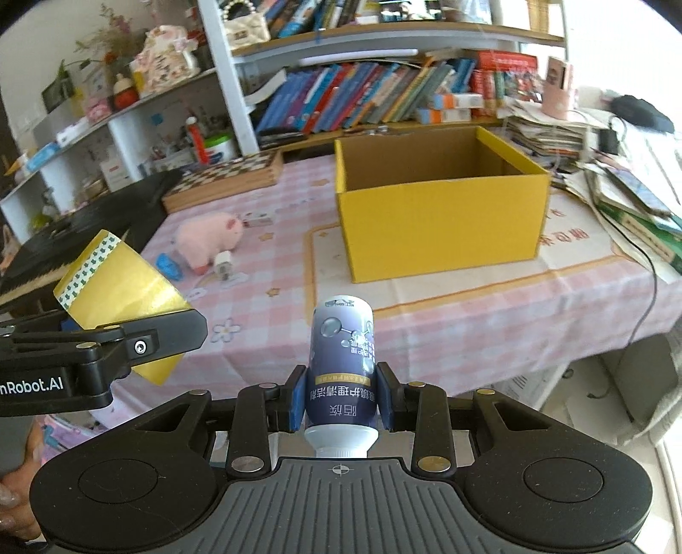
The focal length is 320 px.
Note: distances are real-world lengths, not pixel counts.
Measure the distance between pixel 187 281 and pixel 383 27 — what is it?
71.0 centimetres

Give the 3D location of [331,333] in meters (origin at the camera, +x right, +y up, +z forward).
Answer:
(-0.005, -0.017, 0.135)

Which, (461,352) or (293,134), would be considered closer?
(461,352)

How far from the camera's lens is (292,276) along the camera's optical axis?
0.407 meters

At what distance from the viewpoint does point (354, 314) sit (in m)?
0.142

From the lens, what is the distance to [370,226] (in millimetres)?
321

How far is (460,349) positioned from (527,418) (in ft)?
0.948

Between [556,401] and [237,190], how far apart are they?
1.162m

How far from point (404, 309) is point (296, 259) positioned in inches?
6.91

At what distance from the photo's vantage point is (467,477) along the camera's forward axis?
0.051 m

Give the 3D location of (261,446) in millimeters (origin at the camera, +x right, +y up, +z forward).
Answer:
(-18, -33, 62)

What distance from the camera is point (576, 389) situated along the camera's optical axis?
0.885 meters

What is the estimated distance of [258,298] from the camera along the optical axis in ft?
1.270

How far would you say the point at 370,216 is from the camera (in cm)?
31.3

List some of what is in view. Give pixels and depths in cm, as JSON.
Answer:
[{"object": "yellow box", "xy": [439, 226], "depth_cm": 32.2}, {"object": "bottle", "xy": [342, 362], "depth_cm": 12.5}]

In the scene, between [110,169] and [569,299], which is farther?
[110,169]

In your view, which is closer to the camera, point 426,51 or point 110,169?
point 426,51

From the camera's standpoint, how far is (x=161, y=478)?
4.7 centimetres
